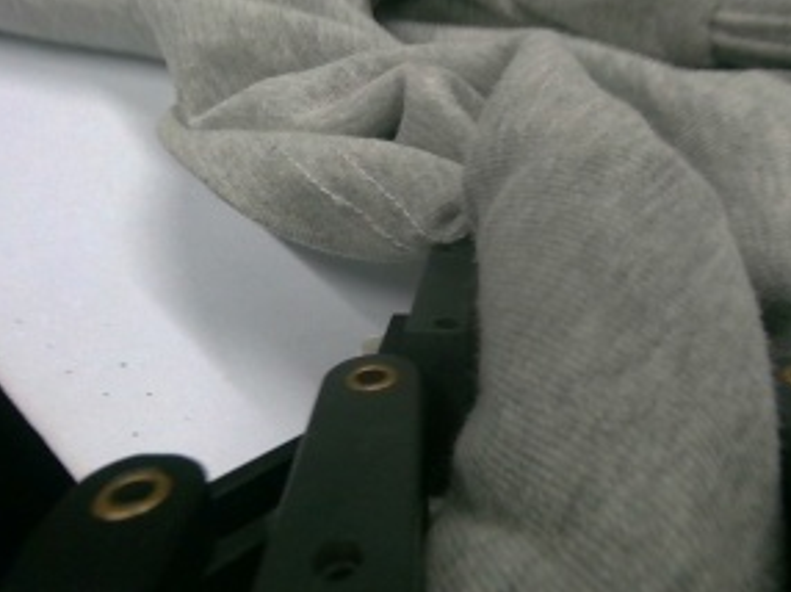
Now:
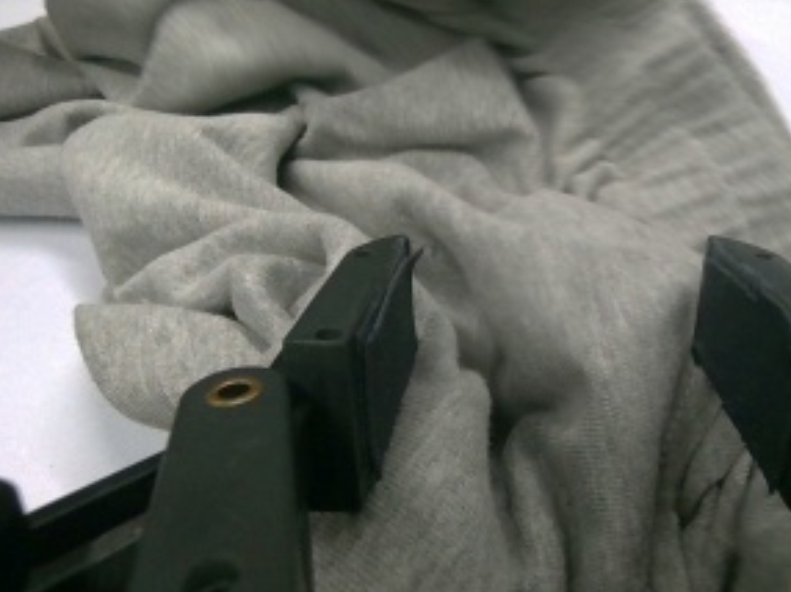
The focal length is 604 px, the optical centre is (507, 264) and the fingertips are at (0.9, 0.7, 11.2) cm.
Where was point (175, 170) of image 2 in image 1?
[275, 1]
